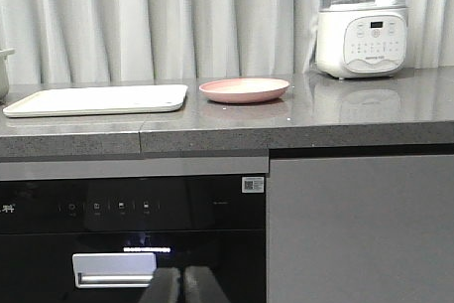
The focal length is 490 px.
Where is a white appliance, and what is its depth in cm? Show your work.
Position in the image: (363, 18)
Edge pixels: (318, 18), (406, 18)
Apparent span = 406 − 318 = 88 px
Real span ≈ 20.8 cm
Distance from the camera = focal length × real span / apparent span = 490 × 20.8 / 88 = 115.8 cm
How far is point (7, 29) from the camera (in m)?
1.447
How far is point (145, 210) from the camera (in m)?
0.926
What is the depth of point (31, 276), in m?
0.993
